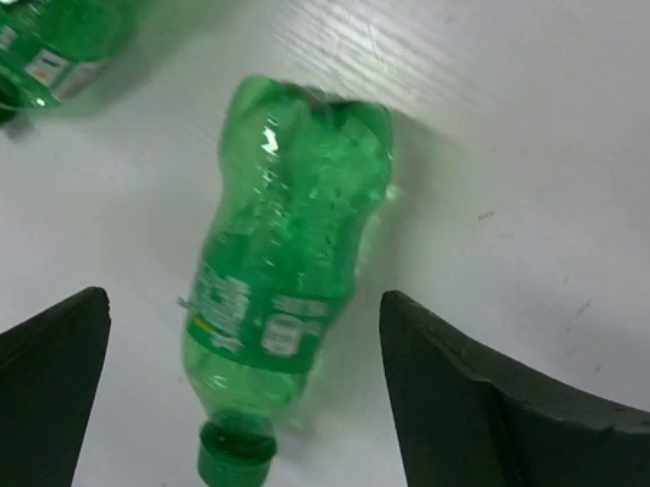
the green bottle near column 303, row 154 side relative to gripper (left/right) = Right.
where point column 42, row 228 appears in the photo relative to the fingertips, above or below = Above.
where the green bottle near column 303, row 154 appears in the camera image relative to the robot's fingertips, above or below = Above.
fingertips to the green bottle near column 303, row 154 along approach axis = 2in.
